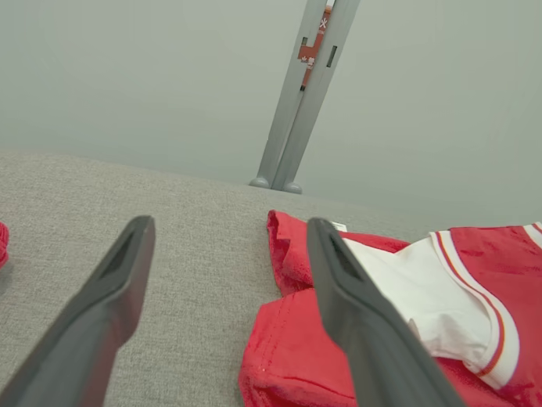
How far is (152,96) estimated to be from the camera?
0.634 m

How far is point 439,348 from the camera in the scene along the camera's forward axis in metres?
0.238

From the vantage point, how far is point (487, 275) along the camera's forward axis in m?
0.311

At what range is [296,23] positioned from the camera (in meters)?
0.616

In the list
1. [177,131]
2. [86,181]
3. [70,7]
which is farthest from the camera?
[177,131]

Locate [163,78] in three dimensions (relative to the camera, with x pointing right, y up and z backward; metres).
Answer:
(-0.178, 0.210, -0.623)

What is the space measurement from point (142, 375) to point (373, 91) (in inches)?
24.56

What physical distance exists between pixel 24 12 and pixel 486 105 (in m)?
0.794

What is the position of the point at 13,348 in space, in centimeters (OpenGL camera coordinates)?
(-13.3, -7.6, -18.0)

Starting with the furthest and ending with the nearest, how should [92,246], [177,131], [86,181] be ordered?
[177,131]
[86,181]
[92,246]

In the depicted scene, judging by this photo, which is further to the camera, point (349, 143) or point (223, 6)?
point (349, 143)

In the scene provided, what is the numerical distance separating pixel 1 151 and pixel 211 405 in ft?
1.101

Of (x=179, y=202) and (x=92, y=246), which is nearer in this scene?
(x=92, y=246)

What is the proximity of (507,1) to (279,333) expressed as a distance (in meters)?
0.693

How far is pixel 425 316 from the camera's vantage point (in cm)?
24.7

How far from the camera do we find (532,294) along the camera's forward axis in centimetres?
29.0

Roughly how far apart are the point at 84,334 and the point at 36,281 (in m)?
0.193

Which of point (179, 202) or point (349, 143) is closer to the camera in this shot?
point (179, 202)

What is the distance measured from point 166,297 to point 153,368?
0.171ft

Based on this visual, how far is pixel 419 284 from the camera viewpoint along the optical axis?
0.302 m

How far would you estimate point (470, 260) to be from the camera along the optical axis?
1.079ft

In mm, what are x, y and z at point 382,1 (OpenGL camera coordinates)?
(172, 315, -621)

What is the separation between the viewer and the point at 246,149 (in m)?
0.709
